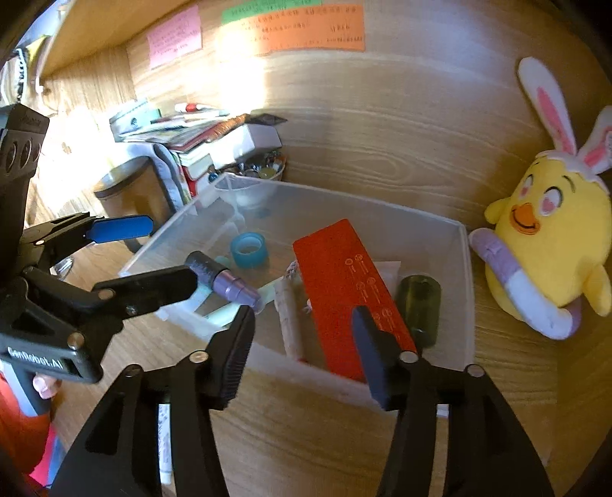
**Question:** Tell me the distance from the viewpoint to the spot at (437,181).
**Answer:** About 25.8 centimetres.

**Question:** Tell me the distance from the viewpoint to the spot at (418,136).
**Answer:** About 23.2 centimetres.

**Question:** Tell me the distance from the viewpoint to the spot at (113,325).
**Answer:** About 7.1 centimetres.

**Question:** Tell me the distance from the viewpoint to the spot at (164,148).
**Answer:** About 24.2 centimetres.

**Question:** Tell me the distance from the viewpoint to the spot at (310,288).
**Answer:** About 17.3 centimetres.

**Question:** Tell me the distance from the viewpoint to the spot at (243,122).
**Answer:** About 26.1 centimetres.

